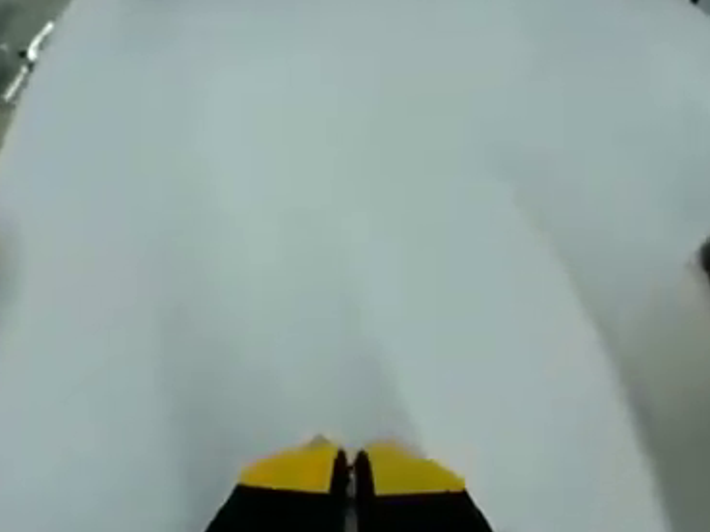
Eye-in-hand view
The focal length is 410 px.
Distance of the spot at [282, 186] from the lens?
Approximately 19.2 centimeters
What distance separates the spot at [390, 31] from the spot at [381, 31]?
Approximately 0.7 centimeters
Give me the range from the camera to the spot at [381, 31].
Approximately 27.2 centimeters
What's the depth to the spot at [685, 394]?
Approximately 14.5 centimeters
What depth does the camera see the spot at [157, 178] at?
Approximately 19.2 centimeters
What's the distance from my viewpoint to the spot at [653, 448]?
Approximately 13.4 centimeters
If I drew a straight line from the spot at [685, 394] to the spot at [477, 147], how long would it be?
Approximately 17.4 centimeters
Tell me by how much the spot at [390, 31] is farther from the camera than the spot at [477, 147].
Approximately 6.1 centimeters
